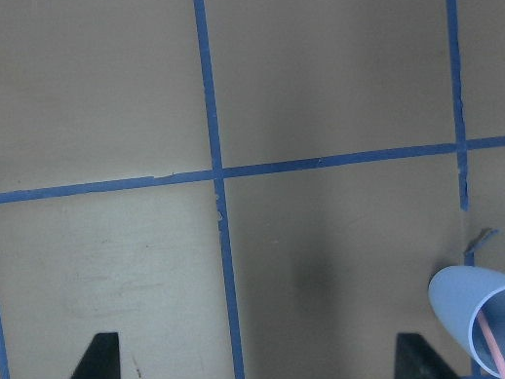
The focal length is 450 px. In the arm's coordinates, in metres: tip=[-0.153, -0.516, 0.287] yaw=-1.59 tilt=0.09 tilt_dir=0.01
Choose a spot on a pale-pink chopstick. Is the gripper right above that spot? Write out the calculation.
Pale-pink chopstick: at (501, 364)
Going straight down, the gripper lands at: (235, 233)
Offset right in the picture: about 0.207 m
Offset up in the picture: about -0.097 m
Picture right, in the arm's axes = (cos(yaw), sin(yaw)) = (cos(-1.59), sin(-1.59)) = (-0.019, -1.000)
Picture up, in the arm's axes = (-sin(yaw), cos(yaw)) = (1.000, -0.019)
Move = offset right * picture right + offset up * picture up = 0.207 * (-0.019, -1.000) + (-0.097) * (1.000, -0.019) = (-0.101, -0.205) m
New position = tip + move = (-0.153, -0.516) + (-0.101, -0.205) = (-0.254, -0.721) m
Distance to move = sqrt((-0.101)^2 + (-0.205)^2) = 0.229 m
Lined up (within 0.02 m)? 0.229 >= 0.02, so no
